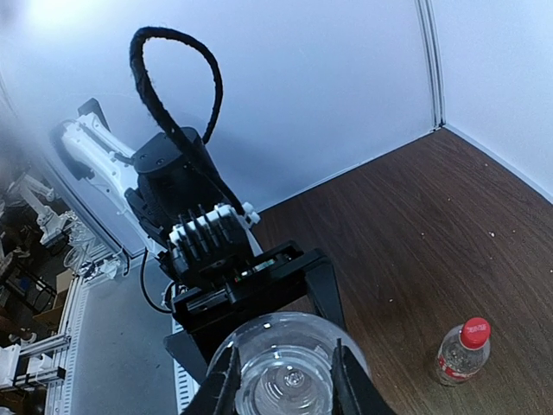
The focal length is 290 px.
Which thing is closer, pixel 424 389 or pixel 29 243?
pixel 424 389

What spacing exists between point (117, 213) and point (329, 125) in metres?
0.60

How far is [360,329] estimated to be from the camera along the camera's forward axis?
43.2 cm

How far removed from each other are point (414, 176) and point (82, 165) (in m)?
0.65

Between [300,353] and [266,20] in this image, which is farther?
[266,20]

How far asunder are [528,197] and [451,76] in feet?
1.22

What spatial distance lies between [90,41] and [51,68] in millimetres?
109

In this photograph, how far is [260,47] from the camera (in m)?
0.56

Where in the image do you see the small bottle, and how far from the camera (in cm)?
(460, 353), 24.6 cm

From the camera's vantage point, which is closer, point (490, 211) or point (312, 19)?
point (490, 211)

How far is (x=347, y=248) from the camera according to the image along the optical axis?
56.0 cm

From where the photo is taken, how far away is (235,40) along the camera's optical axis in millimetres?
539

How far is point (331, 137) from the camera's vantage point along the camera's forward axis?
73.3 cm

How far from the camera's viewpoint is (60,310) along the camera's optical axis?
1.14 meters

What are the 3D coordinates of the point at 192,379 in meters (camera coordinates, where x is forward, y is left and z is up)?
(0.451, 0.160, -0.315)

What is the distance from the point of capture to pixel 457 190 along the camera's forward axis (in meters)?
0.56

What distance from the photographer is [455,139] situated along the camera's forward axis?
2.212 ft

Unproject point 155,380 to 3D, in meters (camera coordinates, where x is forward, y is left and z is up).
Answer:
(0.466, 0.245, -0.341)
